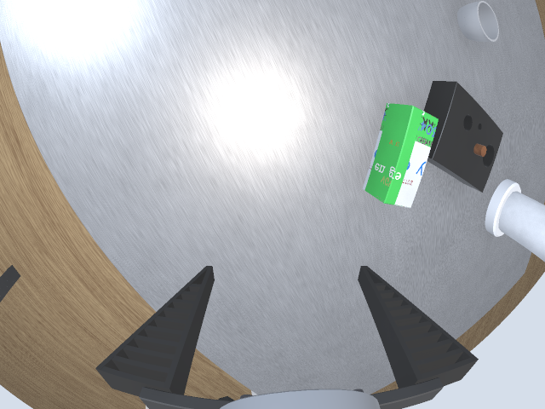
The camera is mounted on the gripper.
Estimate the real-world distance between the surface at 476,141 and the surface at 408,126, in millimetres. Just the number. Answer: 102
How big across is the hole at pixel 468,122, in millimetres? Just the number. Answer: 15
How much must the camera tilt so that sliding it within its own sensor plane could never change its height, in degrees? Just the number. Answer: 26
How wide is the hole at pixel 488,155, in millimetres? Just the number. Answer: 25
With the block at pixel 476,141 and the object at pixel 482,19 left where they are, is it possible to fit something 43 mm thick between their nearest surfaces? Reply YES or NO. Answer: YES
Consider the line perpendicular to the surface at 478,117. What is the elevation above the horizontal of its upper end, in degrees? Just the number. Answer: 90
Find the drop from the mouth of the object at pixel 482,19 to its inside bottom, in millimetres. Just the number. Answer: 23
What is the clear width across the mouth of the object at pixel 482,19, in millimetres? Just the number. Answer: 41
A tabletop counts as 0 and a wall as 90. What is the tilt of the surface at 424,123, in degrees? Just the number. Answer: 0
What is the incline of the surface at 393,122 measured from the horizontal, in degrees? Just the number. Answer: 90
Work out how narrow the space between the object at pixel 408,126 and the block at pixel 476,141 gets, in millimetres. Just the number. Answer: 9
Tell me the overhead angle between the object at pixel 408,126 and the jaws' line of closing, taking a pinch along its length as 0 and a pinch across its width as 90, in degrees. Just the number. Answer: 78
